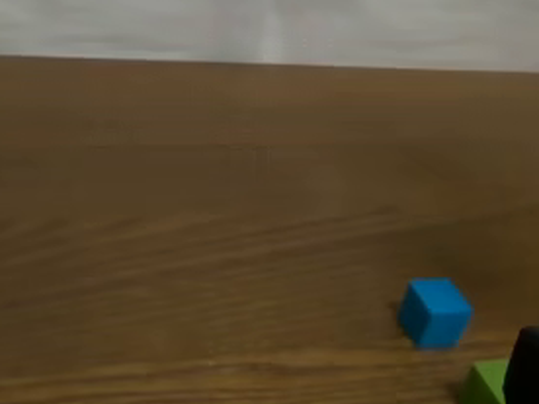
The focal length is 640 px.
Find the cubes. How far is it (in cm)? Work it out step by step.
Position in the image: (434, 309)
Edge pixels: (399, 313), (471, 313)
Apparent span = 471 − 399 = 72 px
Actual span ≈ 3.9 cm
Distance = focal length × actual span ÷ apparent span = 640 × 3.9 ÷ 72 = 34.7 cm
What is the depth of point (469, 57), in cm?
75.1
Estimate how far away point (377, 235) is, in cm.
44.3
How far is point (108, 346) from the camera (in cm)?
32.7
